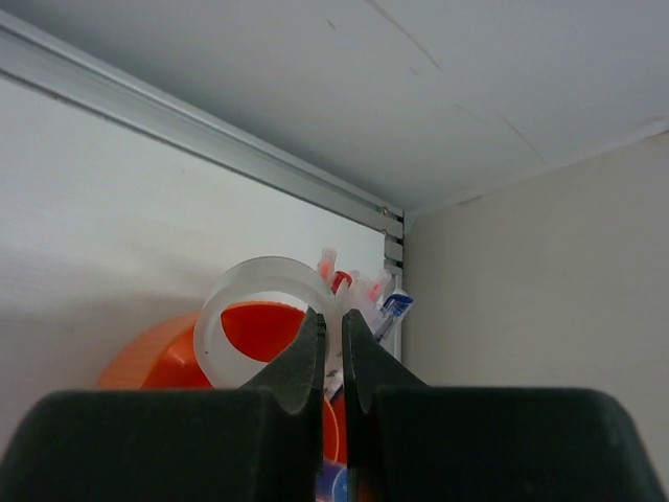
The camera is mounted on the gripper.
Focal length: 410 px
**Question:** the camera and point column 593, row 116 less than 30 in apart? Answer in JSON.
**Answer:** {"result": true}

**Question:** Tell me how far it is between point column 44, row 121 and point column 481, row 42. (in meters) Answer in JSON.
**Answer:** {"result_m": 0.294}

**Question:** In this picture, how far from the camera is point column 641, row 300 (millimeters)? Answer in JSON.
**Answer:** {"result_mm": 353}

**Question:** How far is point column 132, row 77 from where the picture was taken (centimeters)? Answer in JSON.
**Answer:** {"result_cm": 31.0}

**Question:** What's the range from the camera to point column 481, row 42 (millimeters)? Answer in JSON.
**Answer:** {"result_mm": 291}

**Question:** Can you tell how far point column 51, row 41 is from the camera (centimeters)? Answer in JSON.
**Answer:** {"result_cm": 27.5}

